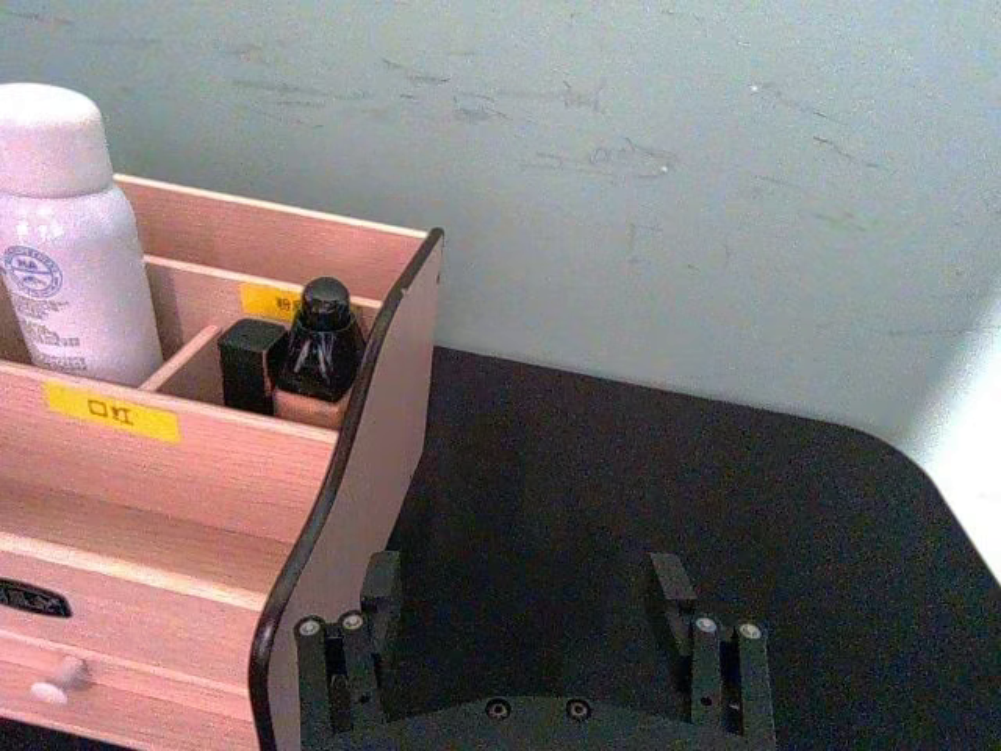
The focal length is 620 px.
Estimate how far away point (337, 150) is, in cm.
39.7
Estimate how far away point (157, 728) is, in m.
0.217
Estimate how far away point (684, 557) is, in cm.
32.7
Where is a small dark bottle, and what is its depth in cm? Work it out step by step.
Location: (324, 337)
Edge pixels: (312, 396), (341, 283)
Apparent span = √((341 − 312)² + (396 − 283)²) = 117 px
Real span ≈ 4.2 cm
Distance from the camera = focal length × real span ÷ apparent span = 620 × 4.2 ÷ 117 = 22.3 cm
